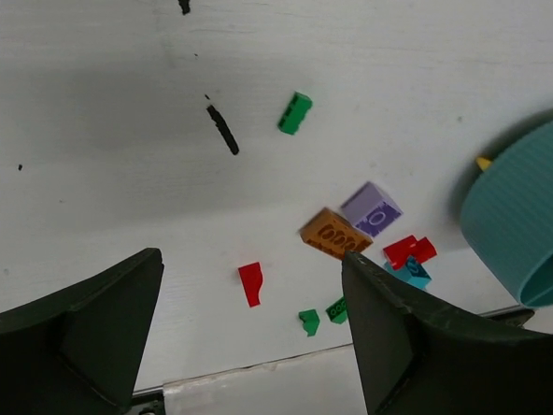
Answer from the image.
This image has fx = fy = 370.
Which is at a greater distance from the camera, the spot at pixel (59, 284) or the spot at pixel (453, 373)? Tell me briefly. It would be the spot at pixel (59, 284).
I want to know how far the red lego seen at (249, 283) is from the camera. Measure in millimeters. Tell me briefly. 305 mm or so.
The spot at pixel (357, 374) is how far from the camera in millimeters? Tell me briefly. I'd estimate 590 mm.
Range to the spot at pixel (128, 56) in millimeters? Tell me briefly. The camera is 177 mm from the spot at pixel (128, 56).
